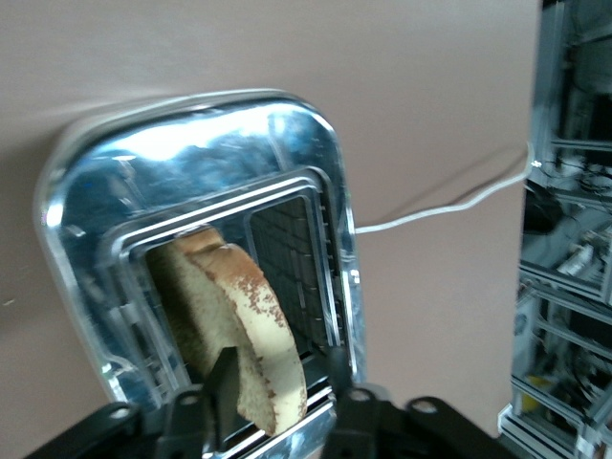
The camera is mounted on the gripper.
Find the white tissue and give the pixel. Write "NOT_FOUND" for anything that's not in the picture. NOT_FOUND
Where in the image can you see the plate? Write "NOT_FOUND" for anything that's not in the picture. NOT_FOUND
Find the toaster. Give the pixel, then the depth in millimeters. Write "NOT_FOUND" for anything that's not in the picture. (192, 154), 161 mm
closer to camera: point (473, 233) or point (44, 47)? Point (44, 47).
